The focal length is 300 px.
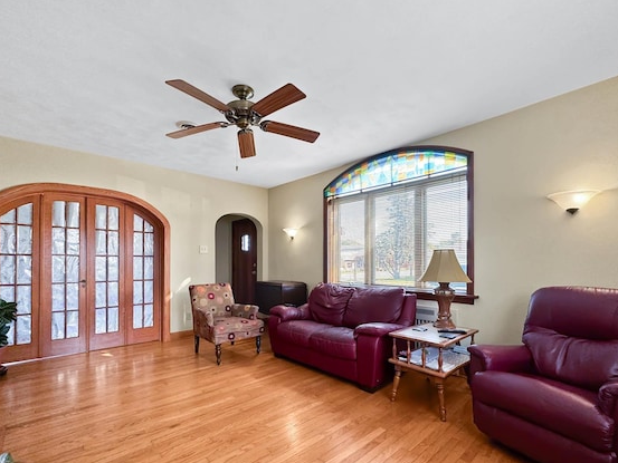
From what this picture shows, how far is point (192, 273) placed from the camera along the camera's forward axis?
496 centimetres

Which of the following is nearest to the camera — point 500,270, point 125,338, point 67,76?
point 67,76

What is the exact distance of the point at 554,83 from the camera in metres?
2.56

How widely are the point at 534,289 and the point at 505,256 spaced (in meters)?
0.38

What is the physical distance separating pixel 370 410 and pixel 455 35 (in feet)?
9.27

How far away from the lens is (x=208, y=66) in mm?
2254

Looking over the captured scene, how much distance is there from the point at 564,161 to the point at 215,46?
117 inches

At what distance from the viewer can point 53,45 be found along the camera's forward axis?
2.04 meters

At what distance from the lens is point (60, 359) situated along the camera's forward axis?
366 cm

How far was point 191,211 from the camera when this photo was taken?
4984 millimetres

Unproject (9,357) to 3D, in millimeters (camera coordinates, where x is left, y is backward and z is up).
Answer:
(3594, -3485, -1520)

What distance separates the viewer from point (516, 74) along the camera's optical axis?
2.43m

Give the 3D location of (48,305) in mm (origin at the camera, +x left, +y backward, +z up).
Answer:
(3322, -3746, -947)

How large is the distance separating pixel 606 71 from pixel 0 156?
19.6 ft

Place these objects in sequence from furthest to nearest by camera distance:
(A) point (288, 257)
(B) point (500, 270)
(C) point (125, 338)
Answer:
(A) point (288, 257) → (C) point (125, 338) → (B) point (500, 270)

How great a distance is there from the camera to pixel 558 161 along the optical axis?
2.72 metres

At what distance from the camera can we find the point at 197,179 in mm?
5078

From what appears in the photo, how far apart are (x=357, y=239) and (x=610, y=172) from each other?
8.77 ft

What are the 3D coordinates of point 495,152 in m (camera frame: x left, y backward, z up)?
(-1.87, -3.10, 0.79)

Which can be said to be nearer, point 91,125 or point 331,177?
point 91,125

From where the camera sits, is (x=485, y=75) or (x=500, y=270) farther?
(x=500, y=270)

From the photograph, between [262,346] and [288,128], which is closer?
[288,128]

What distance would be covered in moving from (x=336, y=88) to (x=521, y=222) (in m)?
2.12
